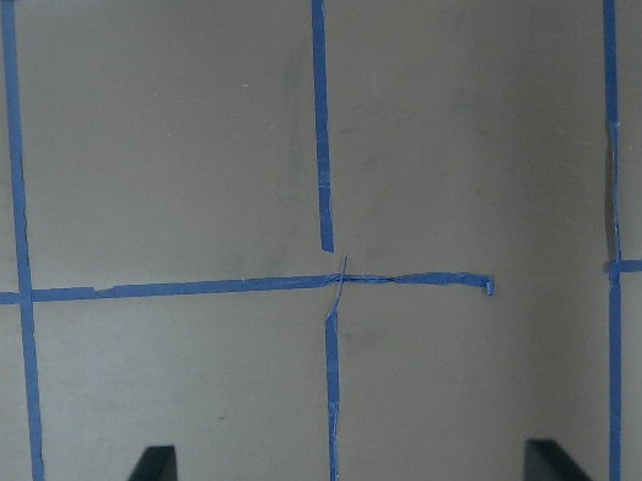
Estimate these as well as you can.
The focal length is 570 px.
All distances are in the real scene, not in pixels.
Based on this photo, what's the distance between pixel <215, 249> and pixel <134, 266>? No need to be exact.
67 millimeters

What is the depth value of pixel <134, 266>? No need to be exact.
455 millimeters

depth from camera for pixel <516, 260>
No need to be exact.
474 millimeters

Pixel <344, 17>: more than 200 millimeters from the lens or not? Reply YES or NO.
YES

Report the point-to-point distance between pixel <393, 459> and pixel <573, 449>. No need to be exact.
154 millimeters

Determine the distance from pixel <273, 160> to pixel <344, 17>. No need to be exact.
126 millimeters

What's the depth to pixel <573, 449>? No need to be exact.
485 millimeters

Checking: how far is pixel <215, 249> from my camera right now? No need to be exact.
458 millimeters

